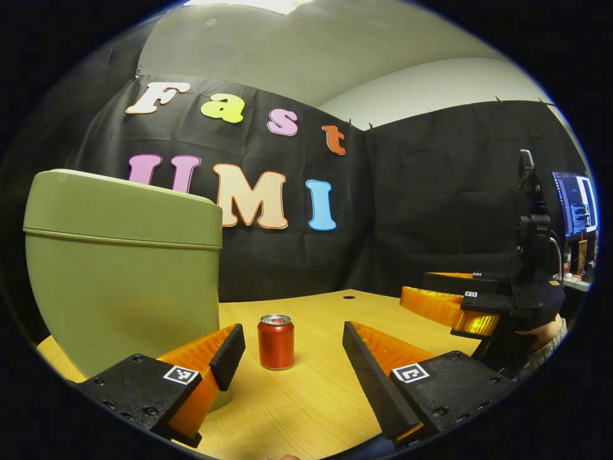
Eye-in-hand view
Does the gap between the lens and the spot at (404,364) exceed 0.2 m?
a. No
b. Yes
a. No
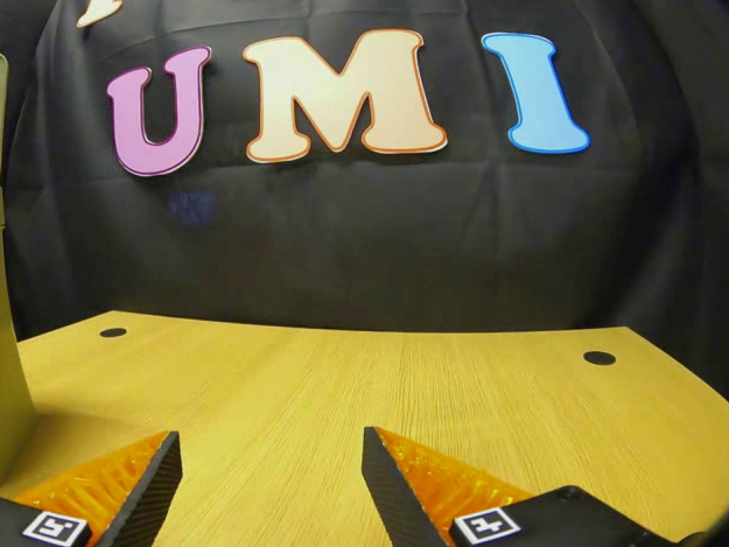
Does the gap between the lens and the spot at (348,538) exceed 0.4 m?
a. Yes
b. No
b. No
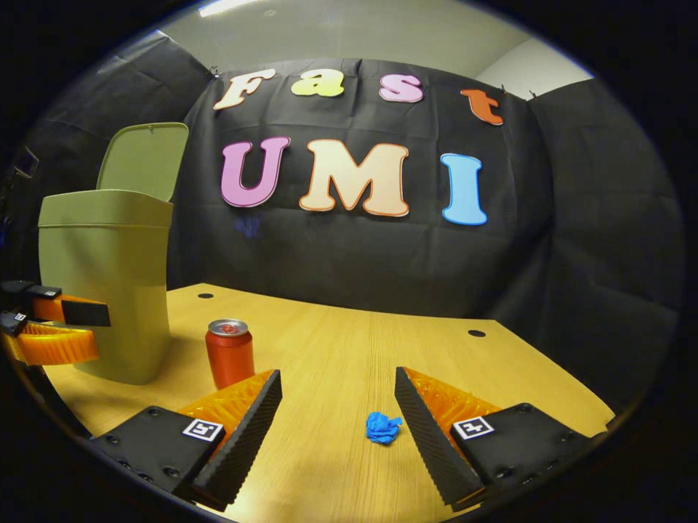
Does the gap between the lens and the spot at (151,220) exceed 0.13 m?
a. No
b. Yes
b. Yes
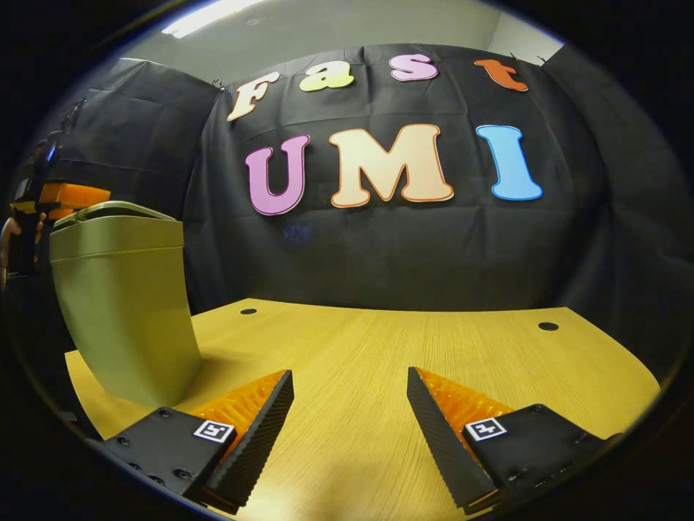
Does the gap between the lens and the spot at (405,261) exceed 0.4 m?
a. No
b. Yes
b. Yes
